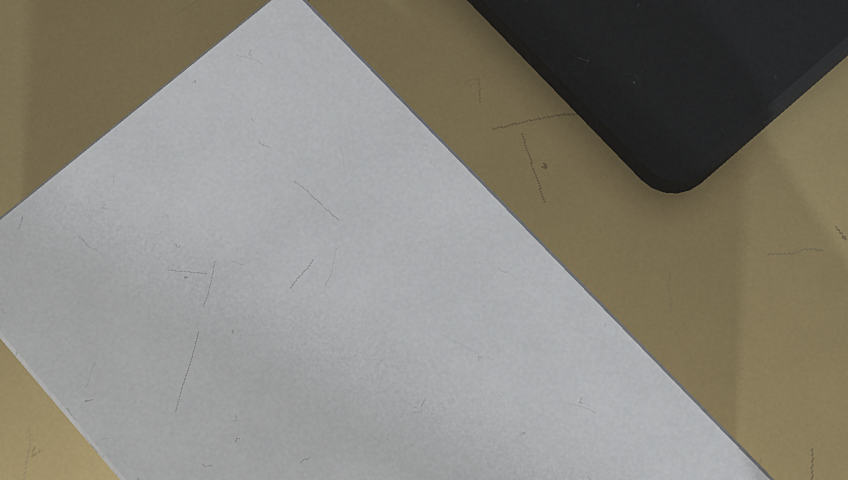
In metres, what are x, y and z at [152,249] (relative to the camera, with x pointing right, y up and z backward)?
(-0.049, -0.002, -0.264)

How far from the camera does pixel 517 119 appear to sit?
0.329m

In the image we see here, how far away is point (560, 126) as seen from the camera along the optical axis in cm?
32.8

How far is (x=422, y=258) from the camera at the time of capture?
10.36 inches

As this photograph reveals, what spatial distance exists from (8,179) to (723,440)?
6.63 inches

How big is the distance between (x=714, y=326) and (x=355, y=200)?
0.307 feet

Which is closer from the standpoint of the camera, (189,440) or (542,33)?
(189,440)

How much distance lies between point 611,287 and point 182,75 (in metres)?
0.105

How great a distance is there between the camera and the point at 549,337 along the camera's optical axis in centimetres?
25.9

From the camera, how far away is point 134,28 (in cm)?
33.5

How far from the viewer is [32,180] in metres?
0.325

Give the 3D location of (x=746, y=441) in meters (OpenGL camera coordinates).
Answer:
(0.068, -0.043, -0.308)

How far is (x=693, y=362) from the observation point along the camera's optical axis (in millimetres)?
313

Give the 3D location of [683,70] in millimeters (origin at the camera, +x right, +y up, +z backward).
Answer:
(57, 37, -319)

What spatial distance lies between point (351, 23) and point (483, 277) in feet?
0.317

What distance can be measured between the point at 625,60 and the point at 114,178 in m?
0.117

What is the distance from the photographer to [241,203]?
266 millimetres

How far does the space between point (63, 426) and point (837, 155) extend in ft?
0.590

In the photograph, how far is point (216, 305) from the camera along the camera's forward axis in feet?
0.855

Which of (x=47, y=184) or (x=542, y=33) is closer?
(x=47, y=184)

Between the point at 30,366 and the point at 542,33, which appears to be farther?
the point at 542,33
